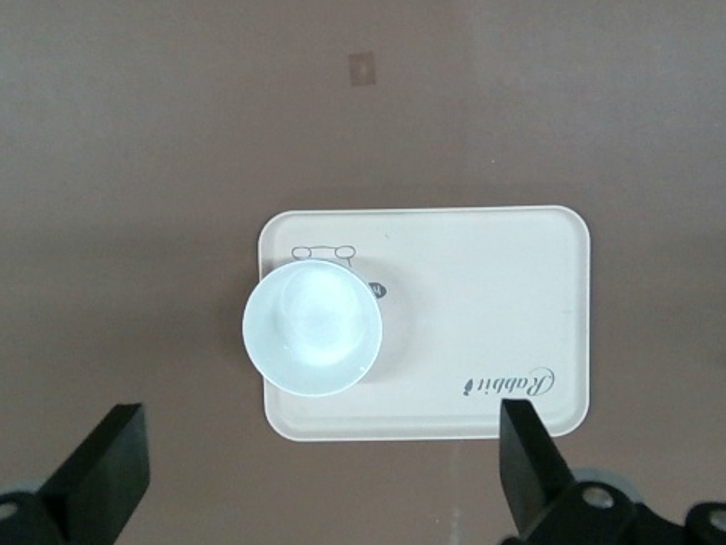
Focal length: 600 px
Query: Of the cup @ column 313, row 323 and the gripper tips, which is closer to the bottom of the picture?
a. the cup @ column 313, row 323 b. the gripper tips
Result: b.
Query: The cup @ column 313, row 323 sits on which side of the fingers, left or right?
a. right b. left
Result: b.
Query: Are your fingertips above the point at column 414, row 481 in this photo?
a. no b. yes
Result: b.
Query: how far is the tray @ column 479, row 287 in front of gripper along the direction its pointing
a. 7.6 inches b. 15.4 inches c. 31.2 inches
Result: b.
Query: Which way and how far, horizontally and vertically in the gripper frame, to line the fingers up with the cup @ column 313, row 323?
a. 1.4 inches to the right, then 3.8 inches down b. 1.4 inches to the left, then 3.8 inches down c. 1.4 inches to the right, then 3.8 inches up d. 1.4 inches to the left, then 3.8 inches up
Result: b.
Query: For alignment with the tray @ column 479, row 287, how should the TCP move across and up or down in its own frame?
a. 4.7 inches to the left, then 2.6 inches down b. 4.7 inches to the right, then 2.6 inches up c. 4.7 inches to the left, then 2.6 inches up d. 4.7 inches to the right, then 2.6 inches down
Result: d.
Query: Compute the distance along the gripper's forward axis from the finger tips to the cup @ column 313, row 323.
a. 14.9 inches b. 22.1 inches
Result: a.
